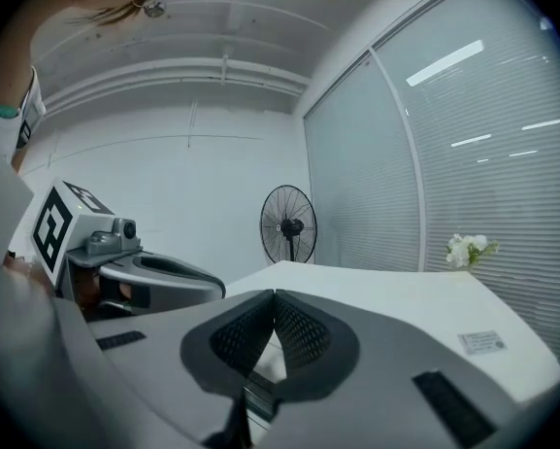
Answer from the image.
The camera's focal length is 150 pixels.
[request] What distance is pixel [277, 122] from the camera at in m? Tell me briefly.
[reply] Pixel [277, 122] is at a depth of 1.71 m.
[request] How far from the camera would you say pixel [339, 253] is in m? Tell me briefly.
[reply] The distance between the lens and pixel [339, 253] is 1.24 m.
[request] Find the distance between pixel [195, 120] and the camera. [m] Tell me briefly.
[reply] The camera sees pixel [195, 120] at a depth of 1.38 m.
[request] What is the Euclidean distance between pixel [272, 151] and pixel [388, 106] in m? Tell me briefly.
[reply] Pixel [388, 106] lies at a distance from pixel [272, 151] of about 1.33 m.
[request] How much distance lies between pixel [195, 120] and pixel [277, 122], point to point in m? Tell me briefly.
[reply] As the crow flies, pixel [195, 120] to pixel [277, 122] is 1.03 m.
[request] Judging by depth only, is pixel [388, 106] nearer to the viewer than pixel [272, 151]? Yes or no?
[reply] yes
